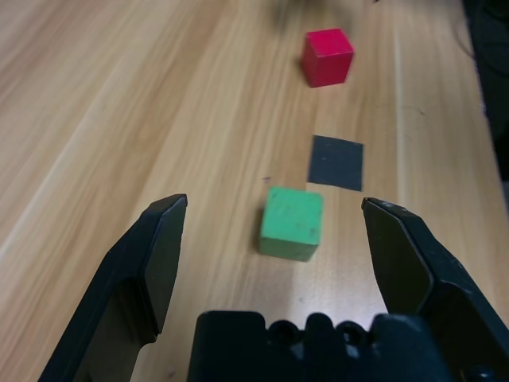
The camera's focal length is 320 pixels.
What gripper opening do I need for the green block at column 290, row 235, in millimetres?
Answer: 37
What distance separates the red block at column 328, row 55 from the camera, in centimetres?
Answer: 27.8
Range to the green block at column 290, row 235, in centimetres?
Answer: 19.6
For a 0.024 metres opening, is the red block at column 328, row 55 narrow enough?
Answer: No
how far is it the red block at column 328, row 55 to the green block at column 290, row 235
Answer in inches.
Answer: 6.9
